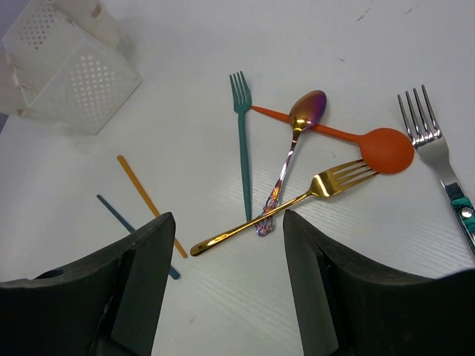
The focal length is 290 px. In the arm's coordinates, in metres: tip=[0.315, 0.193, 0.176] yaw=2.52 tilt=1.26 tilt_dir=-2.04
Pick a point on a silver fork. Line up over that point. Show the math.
Silver fork: pixel (437, 159)
Going straight down, the gripper lands at: (306, 249)
Error right in the picture ≈ 0.120 m
Error up in the picture ≈ 0.065 m
Picture right, in the arm's axes = (cos(yaw), sin(yaw)) = (cos(2.52), sin(2.52)) = (-0.813, 0.582)
Picture up, in the arm's axes = (-sin(yaw), cos(yaw)) = (-0.582, -0.813)
Move = error right × picture right + error up × picture up = 0.120 × (-0.813, 0.582) + 0.065 × (-0.582, -0.813) = (-0.135, 0.017) m
Target = tip + move = (0.315, 0.193) + (-0.135, 0.017) = (0.180, 0.210) m
Distance to move = √((-0.135)² + 0.017²) = 0.136 m
Lined up already (within 0.02 m)? 0.136 ≥ 0.02, so no
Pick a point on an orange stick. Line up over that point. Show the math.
Orange stick: pixel (141, 190)
Going straight down, the gripper lands at: (306, 249)
Error right in the picture ≈ -0.206 m
Error up in the picture ≈ 0.089 m
Picture right, in the arm's axes = (cos(yaw), sin(yaw)) = (cos(2.52), sin(2.52)) = (-0.813, 0.582)
Picture up, in the arm's axes = (-sin(yaw), cos(yaw)) = (-0.582, -0.813)
Move = error right × picture right + error up × picture up = -0.206 × (-0.813, 0.582) + 0.089 × (-0.582, -0.813) = (0.116, -0.192) m
Target = tip + move = (0.315, 0.193) + (0.116, -0.192) = (0.431, 0.001) m
Distance to move = √(0.116² + (-0.192)²) = 0.224 m
Lined up already (within 0.02 m)? 0.224 ≥ 0.02, so no
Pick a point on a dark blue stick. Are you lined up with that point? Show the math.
Dark blue stick: pixel (119, 216)
Going straight down, the gripper lands at: (306, 249)
Error right in the picture ≈ -0.245 m
Error up in the picture ≈ 0.060 m
Picture right, in the arm's axes = (cos(yaw), sin(yaw)) = (cos(2.52), sin(2.52)) = (-0.813, 0.582)
Picture up, in the arm's axes = (-sin(yaw), cos(yaw)) = (-0.582, -0.813)
Move = error right × picture right + error up × picture up = -0.245 × (-0.813, 0.582) + 0.060 × (-0.582, -0.813) = (0.164, -0.191) m
Target = tip + move = (0.315, 0.193) + (0.164, -0.191) = (0.479, 0.002) m
Distance to move = √(0.164² + (-0.191)²) = 0.252 m
Lined up (within 0.02 m)? 0.252 ≥ 0.02, so no
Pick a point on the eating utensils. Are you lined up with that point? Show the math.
Eating utensils: pixel (243, 170)
Going straight down, the gripper lands at: (306, 249)
Error right in the picture ≈ -0.058 m
Error up in the picture ≈ 0.088 m
Picture right, in the arm's axes = (cos(yaw), sin(yaw)) = (cos(2.52), sin(2.52)) = (-0.813, 0.582)
Picture up, in the arm's axes = (-sin(yaw), cos(yaw)) = (-0.582, -0.813)
Move = error right × picture right + error up × picture up = -0.058 × (-0.813, 0.582) + 0.088 × (-0.582, -0.813) = (-0.004, -0.105) m
Target = tip + move = (0.315, 0.193) + (-0.004, -0.105) = (0.311, 0.088) m
Distance to move = √((-0.004)² + (-0.105)²) = 0.105 m
Lined up (within 0.02 m)? 0.105 ≥ 0.02, so no
